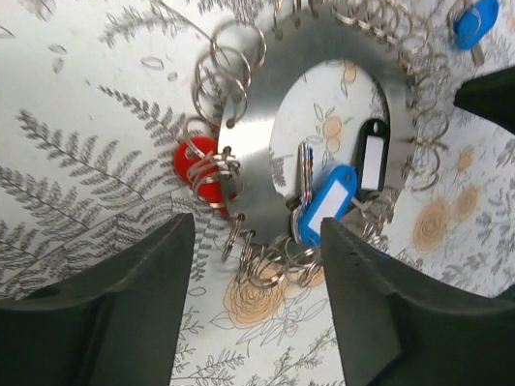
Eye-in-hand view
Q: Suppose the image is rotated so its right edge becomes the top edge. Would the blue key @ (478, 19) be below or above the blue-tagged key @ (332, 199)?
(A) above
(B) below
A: (A)
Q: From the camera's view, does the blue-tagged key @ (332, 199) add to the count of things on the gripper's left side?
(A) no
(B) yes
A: (A)
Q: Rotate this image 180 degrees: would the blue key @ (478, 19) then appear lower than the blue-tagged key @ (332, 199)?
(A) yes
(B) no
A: (A)
